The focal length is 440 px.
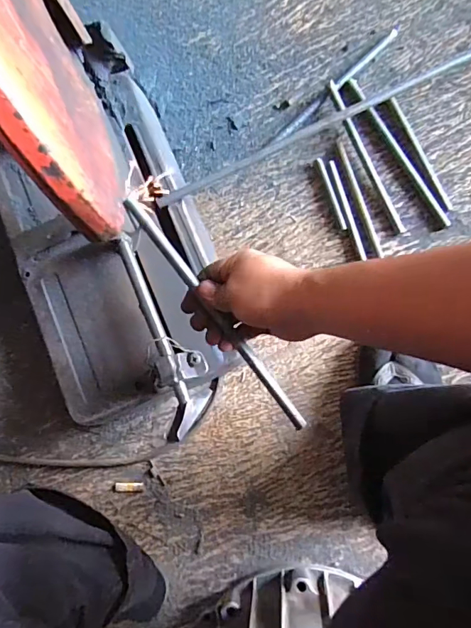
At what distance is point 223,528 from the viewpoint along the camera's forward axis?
608 millimetres

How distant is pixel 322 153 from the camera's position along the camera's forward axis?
2.127 feet

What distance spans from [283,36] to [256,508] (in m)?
0.692

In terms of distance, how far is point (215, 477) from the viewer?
0.618 m

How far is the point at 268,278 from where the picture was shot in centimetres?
35.0

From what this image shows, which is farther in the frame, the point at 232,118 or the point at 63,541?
the point at 232,118

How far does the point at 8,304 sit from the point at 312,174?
50.2 cm

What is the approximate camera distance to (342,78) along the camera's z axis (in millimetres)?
653

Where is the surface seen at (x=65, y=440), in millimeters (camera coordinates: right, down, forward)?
(-249, 184, 645)

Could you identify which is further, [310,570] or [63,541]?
[310,570]

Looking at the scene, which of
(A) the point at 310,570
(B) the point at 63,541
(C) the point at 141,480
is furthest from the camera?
(C) the point at 141,480

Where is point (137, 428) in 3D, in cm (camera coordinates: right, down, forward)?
(-14.1, 16.5, 63.6)

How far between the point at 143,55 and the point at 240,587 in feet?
2.602

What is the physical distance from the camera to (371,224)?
616 millimetres

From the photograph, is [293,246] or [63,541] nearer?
[63,541]

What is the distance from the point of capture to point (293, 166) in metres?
0.653

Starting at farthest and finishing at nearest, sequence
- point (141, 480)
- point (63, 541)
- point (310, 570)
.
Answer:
point (141, 480)
point (310, 570)
point (63, 541)

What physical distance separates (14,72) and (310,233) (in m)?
0.469

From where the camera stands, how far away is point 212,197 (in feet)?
2.165

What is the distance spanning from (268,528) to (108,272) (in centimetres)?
40.8

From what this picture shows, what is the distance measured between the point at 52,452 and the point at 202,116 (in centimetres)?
54.9

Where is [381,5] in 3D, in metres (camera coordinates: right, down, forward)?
(0.215, -0.455, 0.660)

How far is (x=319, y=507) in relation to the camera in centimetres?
60.0
